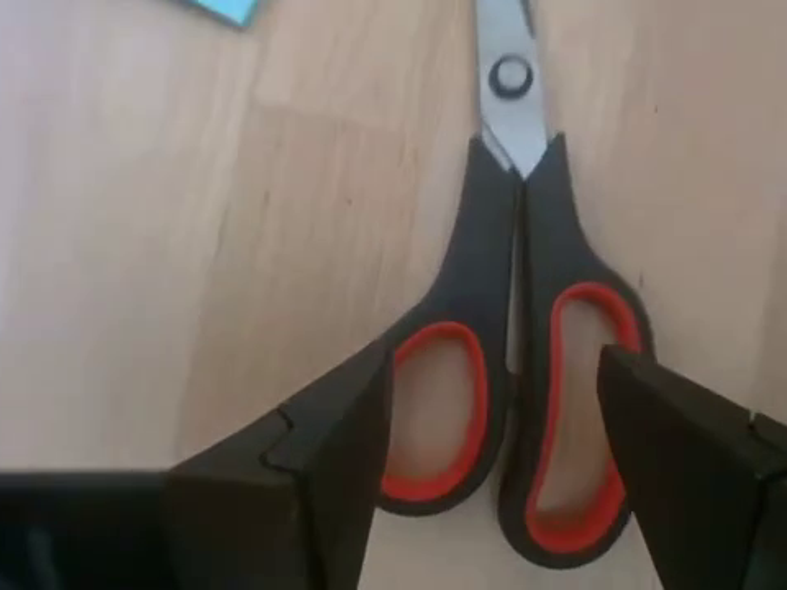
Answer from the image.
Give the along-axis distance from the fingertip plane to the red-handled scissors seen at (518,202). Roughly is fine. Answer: About 3 cm.
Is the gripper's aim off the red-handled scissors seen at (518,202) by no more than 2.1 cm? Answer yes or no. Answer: No.
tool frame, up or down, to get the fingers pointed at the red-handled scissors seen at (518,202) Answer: Up.
